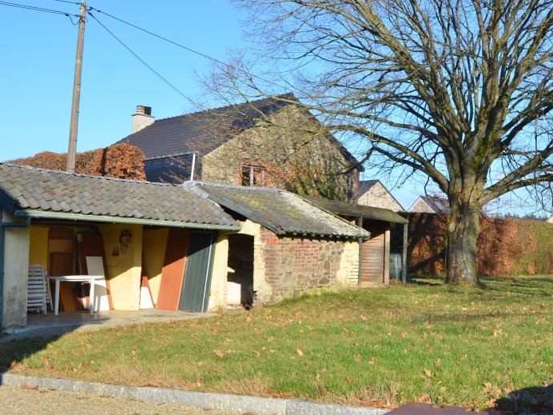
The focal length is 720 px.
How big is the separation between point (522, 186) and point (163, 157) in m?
15.5

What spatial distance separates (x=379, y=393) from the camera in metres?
7.21

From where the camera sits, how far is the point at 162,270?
1849 cm

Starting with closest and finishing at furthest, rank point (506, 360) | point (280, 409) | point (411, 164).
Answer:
point (280, 409), point (506, 360), point (411, 164)

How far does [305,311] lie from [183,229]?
392cm

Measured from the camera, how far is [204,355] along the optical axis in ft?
33.1

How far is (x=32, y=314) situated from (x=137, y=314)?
88.5 inches

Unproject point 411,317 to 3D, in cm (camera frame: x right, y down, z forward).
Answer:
(256, 209, 1370)

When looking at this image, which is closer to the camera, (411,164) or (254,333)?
(254,333)

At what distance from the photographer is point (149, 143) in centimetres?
3267

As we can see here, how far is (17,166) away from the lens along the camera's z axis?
15.8 metres

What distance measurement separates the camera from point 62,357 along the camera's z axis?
10.6 metres

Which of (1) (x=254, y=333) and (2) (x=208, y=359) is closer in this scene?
(2) (x=208, y=359)

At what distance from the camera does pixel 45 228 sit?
1682 cm

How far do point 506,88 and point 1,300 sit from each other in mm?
13472

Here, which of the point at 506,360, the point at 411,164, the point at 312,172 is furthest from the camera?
the point at 312,172

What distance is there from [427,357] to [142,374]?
136 inches

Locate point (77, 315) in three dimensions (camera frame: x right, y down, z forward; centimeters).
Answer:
(-436, 236, 1643)

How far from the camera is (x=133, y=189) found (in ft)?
57.2

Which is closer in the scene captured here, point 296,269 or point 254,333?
point 254,333

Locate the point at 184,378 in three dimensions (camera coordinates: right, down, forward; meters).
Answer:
(-1.06, 1.98, 8.60)

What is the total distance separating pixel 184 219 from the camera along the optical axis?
1627 cm

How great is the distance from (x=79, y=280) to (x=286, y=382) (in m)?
9.10
